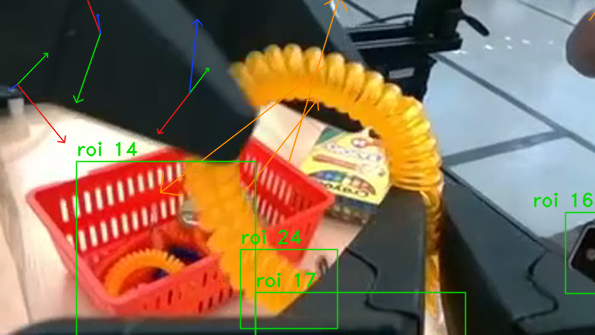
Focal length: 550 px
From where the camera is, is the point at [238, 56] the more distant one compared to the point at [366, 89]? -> Yes.
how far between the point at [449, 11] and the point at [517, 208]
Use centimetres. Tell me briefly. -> Around 133.2 cm, point to point.
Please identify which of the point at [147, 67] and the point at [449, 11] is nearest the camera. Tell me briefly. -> That's the point at [147, 67].
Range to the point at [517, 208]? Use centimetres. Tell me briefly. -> About 192.1 cm.
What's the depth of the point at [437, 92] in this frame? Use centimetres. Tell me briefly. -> The depth is 270.0 cm.
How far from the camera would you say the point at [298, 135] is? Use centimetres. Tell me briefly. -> Its depth is about 55.0 cm.
